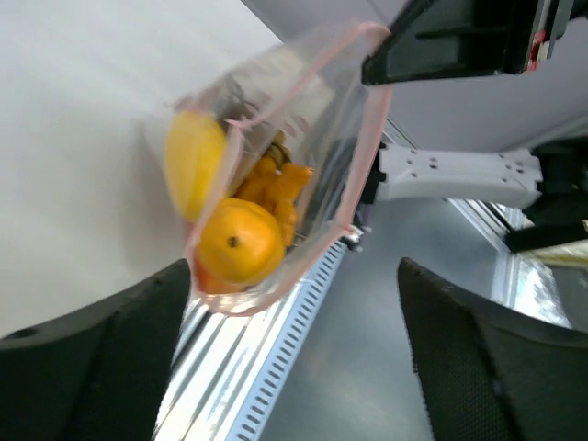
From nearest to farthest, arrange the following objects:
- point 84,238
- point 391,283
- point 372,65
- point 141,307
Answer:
point 141,307 → point 372,65 → point 84,238 → point 391,283

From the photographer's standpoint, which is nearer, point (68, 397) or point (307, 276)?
point (68, 397)

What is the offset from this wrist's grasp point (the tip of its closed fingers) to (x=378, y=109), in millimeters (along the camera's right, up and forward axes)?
(52, 88, 72)

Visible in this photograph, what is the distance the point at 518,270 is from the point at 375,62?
856 mm

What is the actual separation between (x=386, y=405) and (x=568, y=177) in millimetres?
395

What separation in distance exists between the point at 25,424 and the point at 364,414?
53.0 cm

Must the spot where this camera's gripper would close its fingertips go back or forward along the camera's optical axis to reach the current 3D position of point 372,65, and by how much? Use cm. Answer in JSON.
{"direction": "forward", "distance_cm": 5.0}

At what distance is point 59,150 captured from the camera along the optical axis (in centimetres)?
40.0

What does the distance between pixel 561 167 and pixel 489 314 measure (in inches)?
17.22

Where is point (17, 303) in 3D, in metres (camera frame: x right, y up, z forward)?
(-0.270, -0.077, 0.343)

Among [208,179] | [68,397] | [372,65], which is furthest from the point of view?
[208,179]

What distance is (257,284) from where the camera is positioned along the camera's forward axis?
26.8 cm

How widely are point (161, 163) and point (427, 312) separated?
420mm

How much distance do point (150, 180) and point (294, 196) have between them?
0.239 m

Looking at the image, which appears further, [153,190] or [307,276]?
[307,276]

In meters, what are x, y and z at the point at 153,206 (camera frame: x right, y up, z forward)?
(-0.176, 0.021, 0.439)

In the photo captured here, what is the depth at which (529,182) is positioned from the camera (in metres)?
0.422

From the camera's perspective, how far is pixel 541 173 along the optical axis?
42.9 centimetres

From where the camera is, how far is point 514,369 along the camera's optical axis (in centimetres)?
7.0

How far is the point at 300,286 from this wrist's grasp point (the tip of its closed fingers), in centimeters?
37.7

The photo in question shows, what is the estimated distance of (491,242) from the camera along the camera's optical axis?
2.744 ft

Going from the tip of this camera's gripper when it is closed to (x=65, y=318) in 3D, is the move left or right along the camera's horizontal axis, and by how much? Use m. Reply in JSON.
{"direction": "left", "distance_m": 0.053}

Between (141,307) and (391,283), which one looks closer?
(141,307)

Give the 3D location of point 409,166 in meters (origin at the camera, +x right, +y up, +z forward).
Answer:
(0.140, 0.071, 0.447)

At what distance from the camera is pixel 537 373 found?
6.3 centimetres

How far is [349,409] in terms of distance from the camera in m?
0.503

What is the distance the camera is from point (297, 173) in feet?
0.941
